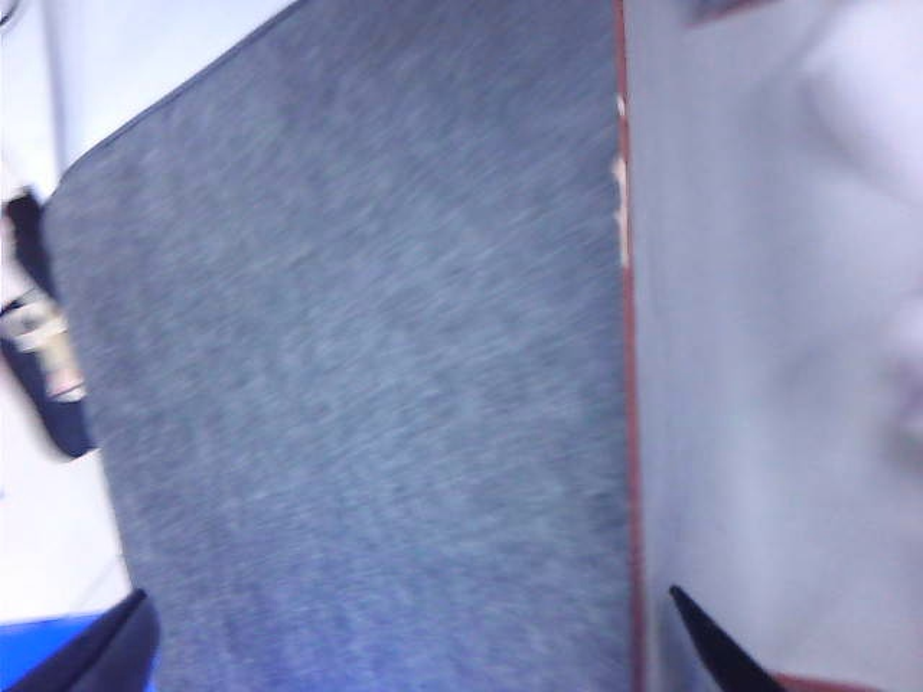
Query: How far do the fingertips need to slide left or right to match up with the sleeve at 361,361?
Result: 2.7 cm to the left.
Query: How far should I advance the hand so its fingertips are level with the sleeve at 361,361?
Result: 10.8 cm.
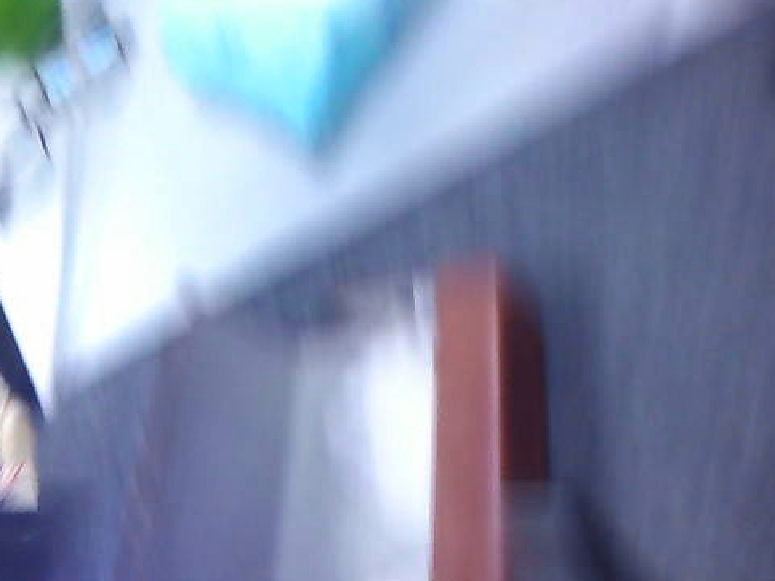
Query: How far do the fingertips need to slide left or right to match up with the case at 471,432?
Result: 3.3 cm to the right.
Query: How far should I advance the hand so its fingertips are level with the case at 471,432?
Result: 6.6 cm.
